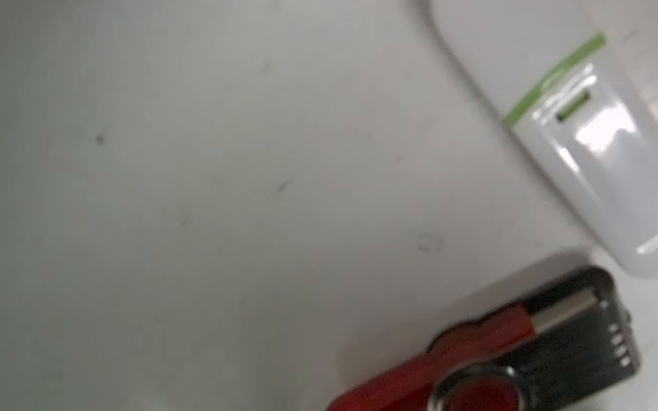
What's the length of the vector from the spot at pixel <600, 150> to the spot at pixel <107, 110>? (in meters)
Approx. 0.070 meters.
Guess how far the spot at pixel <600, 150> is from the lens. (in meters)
Approx. 0.060 meters.
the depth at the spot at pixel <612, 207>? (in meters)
Approx. 0.062 meters.
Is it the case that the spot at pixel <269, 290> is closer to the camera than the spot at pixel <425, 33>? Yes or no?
No.
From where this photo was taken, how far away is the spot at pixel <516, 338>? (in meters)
Approx. 0.073 meters.
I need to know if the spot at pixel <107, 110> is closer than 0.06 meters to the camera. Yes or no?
No.
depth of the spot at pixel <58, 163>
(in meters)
Approx. 0.080 meters.
